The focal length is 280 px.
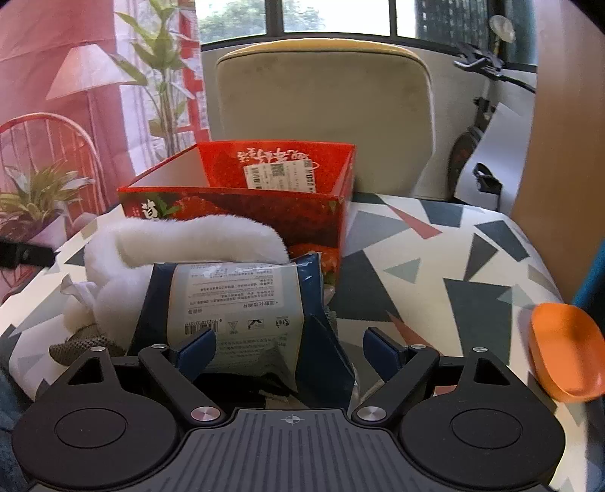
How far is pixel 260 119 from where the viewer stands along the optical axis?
0.51 metres

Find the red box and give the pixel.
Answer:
[242, 212]

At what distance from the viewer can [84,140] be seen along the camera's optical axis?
48.8 centimetres

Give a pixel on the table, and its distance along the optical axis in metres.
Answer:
[435, 265], 0.379 metres

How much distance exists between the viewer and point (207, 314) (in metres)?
0.18

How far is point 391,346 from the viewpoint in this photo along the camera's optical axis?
107 mm

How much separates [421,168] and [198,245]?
1.778 ft

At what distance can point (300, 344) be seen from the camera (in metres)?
0.17

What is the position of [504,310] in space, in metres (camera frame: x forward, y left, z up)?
(0.293, -0.288, -0.060)

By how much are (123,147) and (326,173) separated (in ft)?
1.81

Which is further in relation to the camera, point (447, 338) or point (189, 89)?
point (189, 89)

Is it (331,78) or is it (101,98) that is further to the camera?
(101,98)

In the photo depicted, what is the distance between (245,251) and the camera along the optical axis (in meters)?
0.24

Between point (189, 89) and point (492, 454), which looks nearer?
point (492, 454)

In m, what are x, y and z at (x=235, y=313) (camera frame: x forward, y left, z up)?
(0.177, 0.034, -0.031)

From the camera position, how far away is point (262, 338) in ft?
0.57

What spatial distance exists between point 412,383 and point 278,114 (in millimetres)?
533

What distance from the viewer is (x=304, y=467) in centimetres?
4.2

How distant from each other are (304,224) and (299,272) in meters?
0.11
